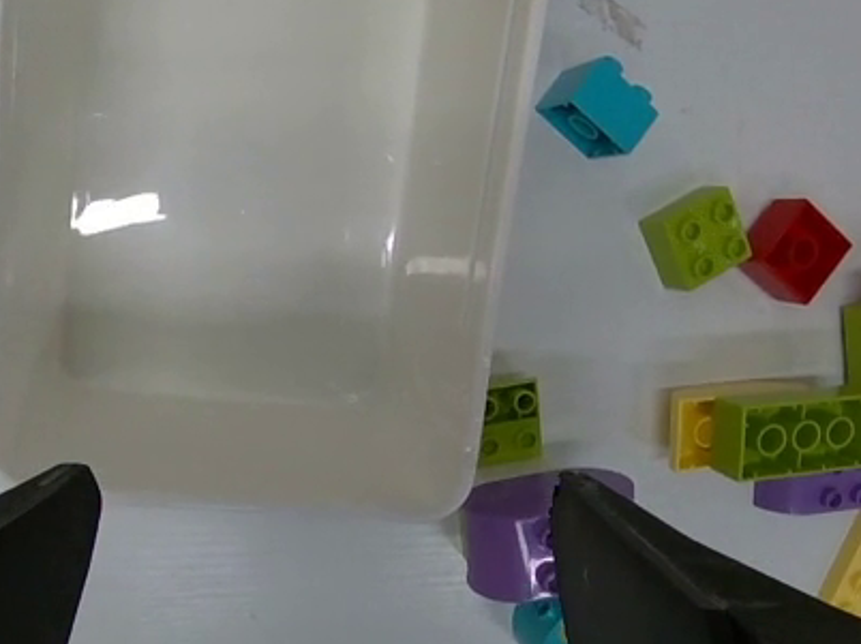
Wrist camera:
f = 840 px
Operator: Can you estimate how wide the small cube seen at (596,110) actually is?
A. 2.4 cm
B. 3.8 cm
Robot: B
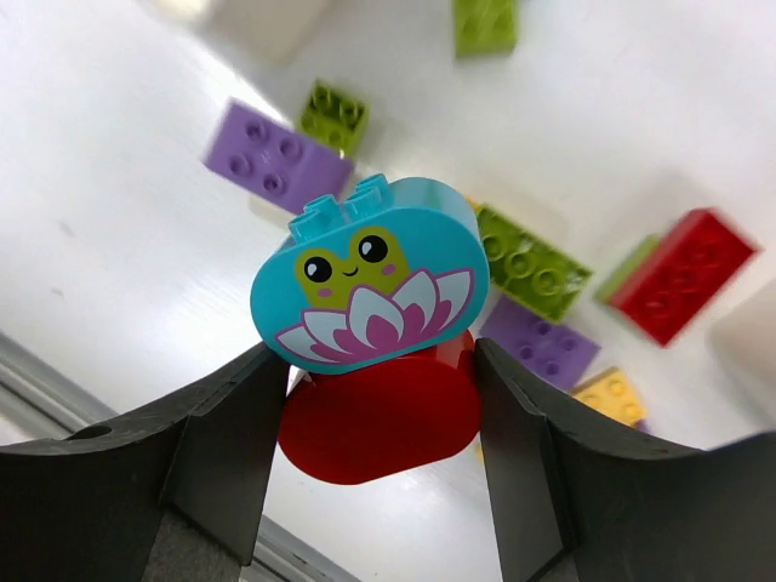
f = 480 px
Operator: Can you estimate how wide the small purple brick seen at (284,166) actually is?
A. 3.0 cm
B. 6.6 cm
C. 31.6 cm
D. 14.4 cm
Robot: A
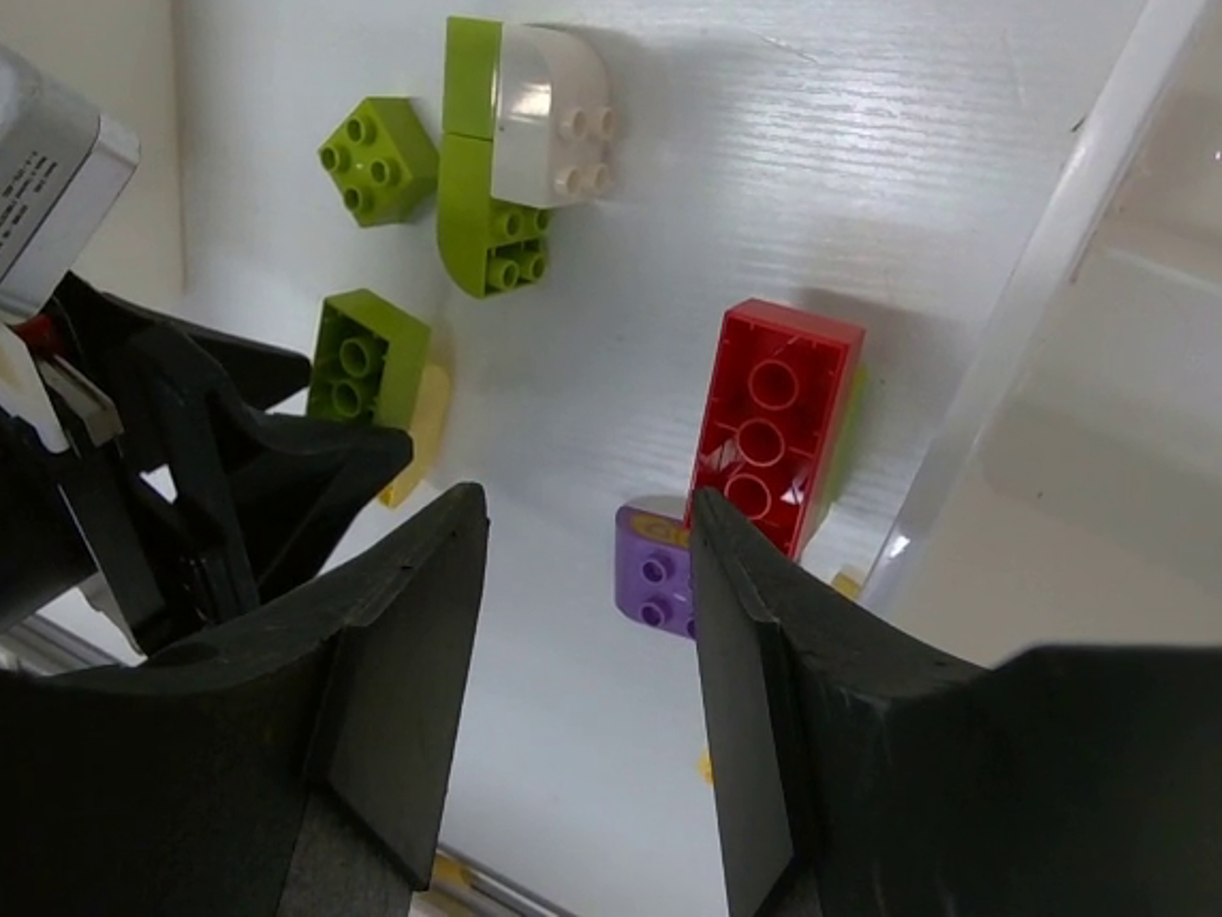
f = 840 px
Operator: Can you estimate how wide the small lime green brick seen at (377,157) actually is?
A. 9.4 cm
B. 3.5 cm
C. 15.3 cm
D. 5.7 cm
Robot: B
